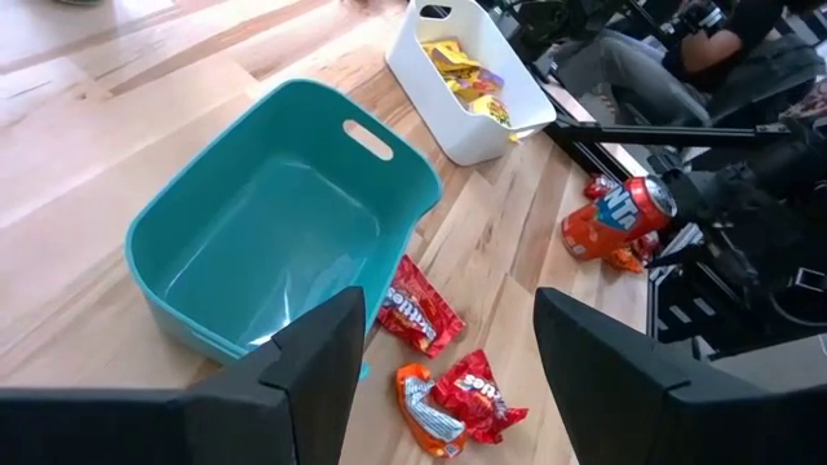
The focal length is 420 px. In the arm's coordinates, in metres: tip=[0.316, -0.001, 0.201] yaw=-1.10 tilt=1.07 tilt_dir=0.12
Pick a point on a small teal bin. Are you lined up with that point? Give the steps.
Small teal bin: at (277, 225)
Spot straight below the gripper: (252, 435)
Gap right in the image ≈ -0.016 m, ignoring height (the point only appears right of the landing spot because of the viewpoint)
Gap up in the image ≈ 0.149 m
Image right, in the arm's axes = (cos(yaw), sin(yaw)) = (cos(-1.10), sin(-1.10)) = (0.454, -0.891)
Image up, in the arm's axes = (-sin(yaw), cos(yaw)) = (0.891, 0.454)
Move = gap right × image right + gap up × image up = -0.016 × (0.454, -0.891) + 0.149 × (0.891, 0.454) = (0.125, 0.082) m
Goal = tip + move = (0.316, -0.001) + (0.125, 0.082) = (0.441, 0.081) m
Length of the move = √(0.125² + 0.082²) = 0.149 m
Lined up (within 0.02 m)? 0.149 ≥ 0.02, so no
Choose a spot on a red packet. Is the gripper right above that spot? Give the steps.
Red packet: at (418, 317)
Spot straight below the gripper: (252, 435)
Gap right in the image ≈ 0.108 m
Gap up in the image ≈ 0.099 m
Image right, in the arm's axes = (cos(yaw), sin(yaw)) = (cos(-1.10), sin(-1.10)) = (0.454, -0.891)
Image up, in the arm's axes = (-sin(yaw), cos(yaw)) = (0.891, 0.454)
Move = gap right × image right + gap up × image up = 0.108 × (0.454, -0.891) + 0.099 × (0.891, 0.454) = (0.137, -0.051) m
Goal = tip + move = (0.316, -0.001) + (0.137, -0.051) = (0.453, -0.052) m
Length of the move = √(0.137² + (-0.051)²) = 0.146 m
Lined up (within 0.02 m)? 0.146 ≥ 0.02, so no
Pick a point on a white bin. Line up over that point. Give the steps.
White bin: at (472, 137)
Spot straight below the gripper: (252, 435)
Gap right in the image ≈ 0.154 m
Gap up in the image ≈ 0.304 m
Image right, in the arm's axes = (cos(yaw), sin(yaw)) = (cos(-1.10), sin(-1.10)) = (0.454, -0.891)
Image up, in the arm's axes = (-sin(yaw), cos(yaw)) = (0.891, 0.454)
Move = gap right × image right + gap up × image up = 0.154 × (0.454, -0.891) + 0.304 × (0.891, 0.454) = (0.341, 0.001) m
Goal = tip + move = (0.316, -0.001) + (0.341, 0.001) = (0.657, 0.000) m
Length of the move = √(0.341² + 0.001²) = 0.341 m
Lined up before the move (within 0.02 m)? 0.341 ≥ 0.02, so no
